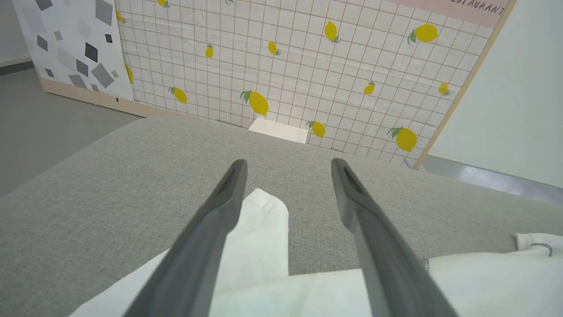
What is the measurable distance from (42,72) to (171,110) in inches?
27.66

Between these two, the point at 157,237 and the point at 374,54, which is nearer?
the point at 157,237

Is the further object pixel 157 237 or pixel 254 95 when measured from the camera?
pixel 254 95

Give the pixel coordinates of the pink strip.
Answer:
(477, 7)

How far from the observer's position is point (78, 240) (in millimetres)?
180

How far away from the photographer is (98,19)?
2.662ft

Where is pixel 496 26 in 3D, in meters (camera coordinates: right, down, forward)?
(0.645, -0.365, 0.603)

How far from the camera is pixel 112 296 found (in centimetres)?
14.1

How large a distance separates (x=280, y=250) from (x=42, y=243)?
20.6 cm

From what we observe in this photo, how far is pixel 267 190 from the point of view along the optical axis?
257 mm

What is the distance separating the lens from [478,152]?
99.5 cm

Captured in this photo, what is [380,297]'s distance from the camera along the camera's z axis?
0.217ft

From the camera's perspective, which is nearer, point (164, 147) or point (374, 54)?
point (164, 147)

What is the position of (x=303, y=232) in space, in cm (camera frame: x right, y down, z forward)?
(2.3, 8.2, 21.3)

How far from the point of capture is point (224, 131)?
1.225ft

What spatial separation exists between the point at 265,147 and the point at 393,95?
2.050 ft

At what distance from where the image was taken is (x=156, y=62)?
0.872 metres

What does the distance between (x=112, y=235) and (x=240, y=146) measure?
191mm
